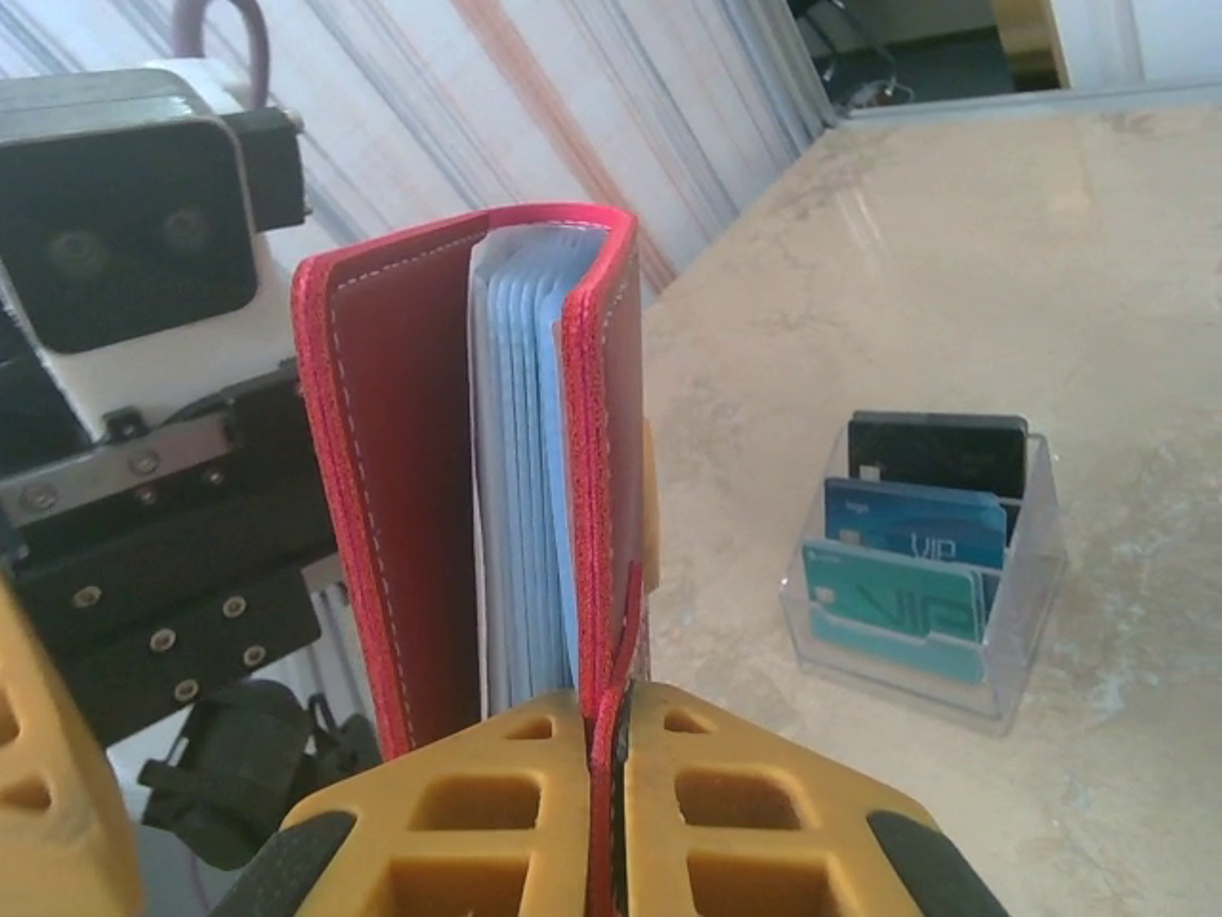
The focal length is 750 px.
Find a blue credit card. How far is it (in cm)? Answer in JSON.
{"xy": [930, 524], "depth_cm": 34.8}
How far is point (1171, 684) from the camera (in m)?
0.298
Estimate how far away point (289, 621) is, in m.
0.187
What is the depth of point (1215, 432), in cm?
35.4
